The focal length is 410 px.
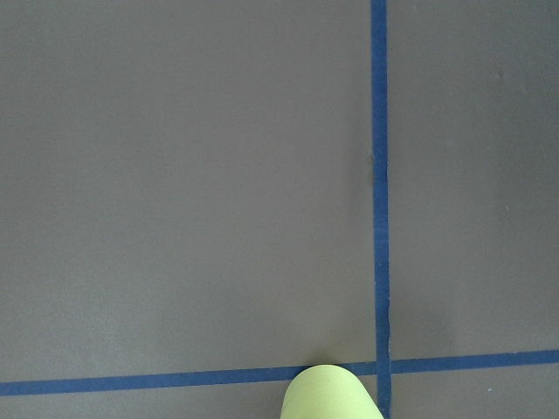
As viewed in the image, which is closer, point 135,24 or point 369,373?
point 135,24

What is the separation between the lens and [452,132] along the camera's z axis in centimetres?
26.8

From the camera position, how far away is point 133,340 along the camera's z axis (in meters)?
0.283

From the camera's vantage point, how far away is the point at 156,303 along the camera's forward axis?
28.0 centimetres

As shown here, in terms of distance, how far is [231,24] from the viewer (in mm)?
257

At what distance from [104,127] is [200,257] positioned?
106 mm

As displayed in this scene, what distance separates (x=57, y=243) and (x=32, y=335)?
0.225ft

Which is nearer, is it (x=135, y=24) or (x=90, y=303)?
(x=135, y=24)

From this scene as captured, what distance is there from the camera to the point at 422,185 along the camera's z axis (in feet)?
0.893

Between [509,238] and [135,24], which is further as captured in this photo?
[509,238]

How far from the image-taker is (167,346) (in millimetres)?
284

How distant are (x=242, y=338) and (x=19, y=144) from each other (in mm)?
197

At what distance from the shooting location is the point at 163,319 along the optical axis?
28.2cm

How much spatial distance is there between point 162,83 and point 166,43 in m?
0.025

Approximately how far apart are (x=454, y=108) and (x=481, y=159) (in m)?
0.039

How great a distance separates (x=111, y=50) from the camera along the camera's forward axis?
25.8 centimetres

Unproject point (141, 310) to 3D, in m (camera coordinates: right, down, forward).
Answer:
(-0.096, 0.068, 0.281)

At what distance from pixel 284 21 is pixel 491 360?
0.272m

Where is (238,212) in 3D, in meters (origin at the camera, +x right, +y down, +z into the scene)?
(-0.028, 0.001, 0.273)

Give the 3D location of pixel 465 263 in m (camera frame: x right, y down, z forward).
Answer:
(0.128, 0.035, 0.279)

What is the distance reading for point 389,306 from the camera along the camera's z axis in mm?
282
